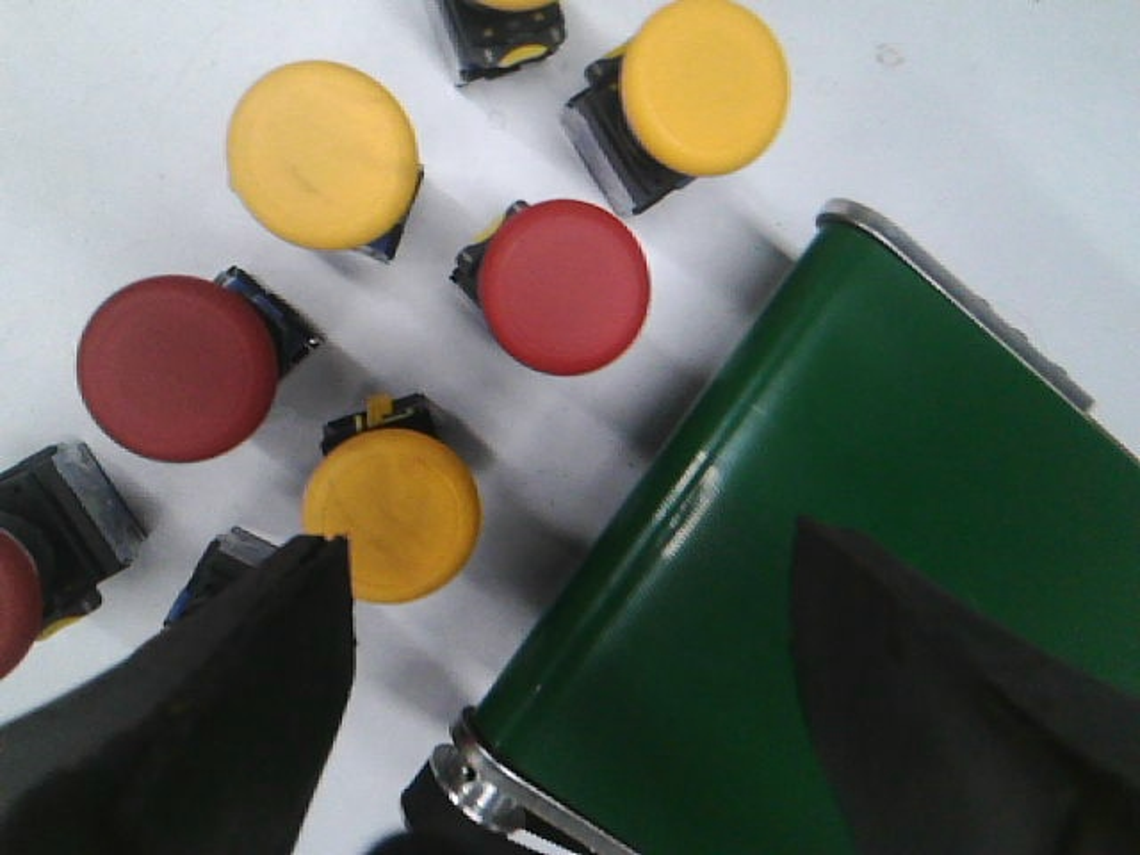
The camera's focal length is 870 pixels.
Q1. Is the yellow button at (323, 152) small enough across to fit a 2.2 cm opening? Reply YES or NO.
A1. NO.

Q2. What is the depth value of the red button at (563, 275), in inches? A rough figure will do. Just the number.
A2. 8

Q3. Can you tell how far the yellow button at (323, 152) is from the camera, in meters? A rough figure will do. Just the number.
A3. 0.18

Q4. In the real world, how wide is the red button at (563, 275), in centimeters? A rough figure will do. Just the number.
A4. 4

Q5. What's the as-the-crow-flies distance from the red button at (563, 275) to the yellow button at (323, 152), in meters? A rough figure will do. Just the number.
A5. 0.06

